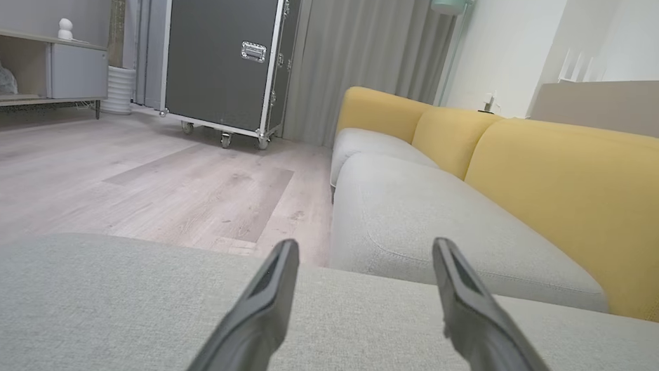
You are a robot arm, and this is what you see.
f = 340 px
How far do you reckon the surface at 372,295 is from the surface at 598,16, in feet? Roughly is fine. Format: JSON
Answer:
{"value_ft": 7}
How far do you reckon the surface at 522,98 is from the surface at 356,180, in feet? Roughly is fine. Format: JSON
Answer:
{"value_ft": 4}
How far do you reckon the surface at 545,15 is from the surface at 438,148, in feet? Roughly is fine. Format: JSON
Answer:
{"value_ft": 3}
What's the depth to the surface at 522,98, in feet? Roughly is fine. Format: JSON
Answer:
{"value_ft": 6}
